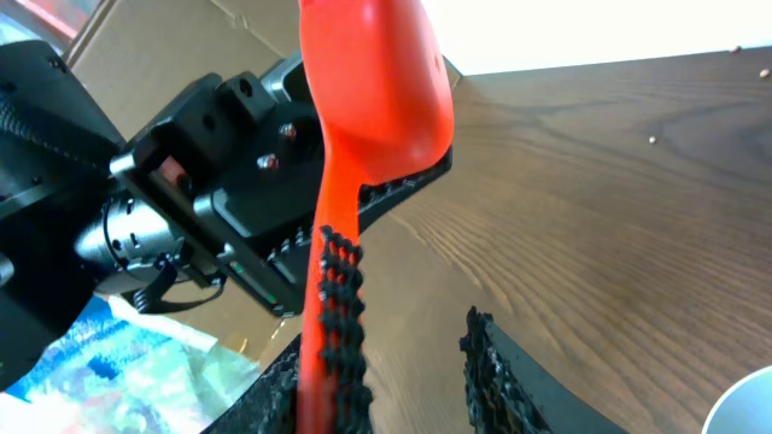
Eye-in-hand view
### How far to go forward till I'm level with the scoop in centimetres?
about 3.6 cm

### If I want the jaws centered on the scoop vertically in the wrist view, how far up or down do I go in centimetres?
up by 6.5 cm

